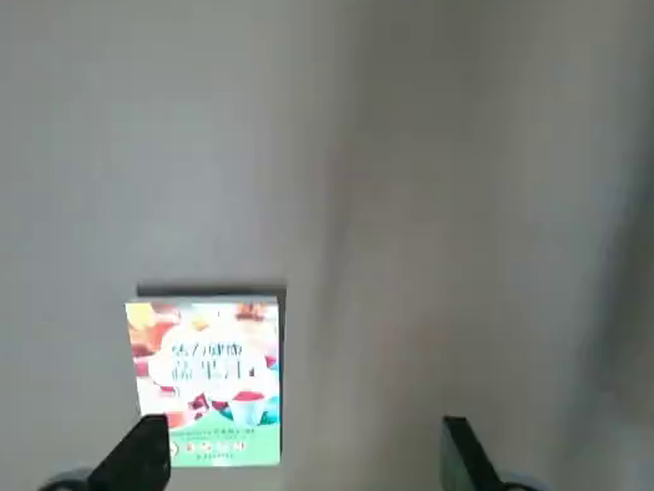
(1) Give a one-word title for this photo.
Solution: Reaching
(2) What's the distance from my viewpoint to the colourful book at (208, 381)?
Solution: Close to 58.8cm.
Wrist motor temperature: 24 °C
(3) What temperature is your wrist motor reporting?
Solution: 24 °C
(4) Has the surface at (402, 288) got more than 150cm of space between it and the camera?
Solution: No.
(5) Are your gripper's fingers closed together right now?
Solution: No, they're apart.
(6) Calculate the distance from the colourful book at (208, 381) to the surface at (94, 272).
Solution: Close to 18.7cm.
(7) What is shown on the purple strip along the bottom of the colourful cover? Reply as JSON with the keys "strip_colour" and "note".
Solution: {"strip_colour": "green", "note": "The strip along the bottom is green, not purple, and has a row of small pictures on it."}
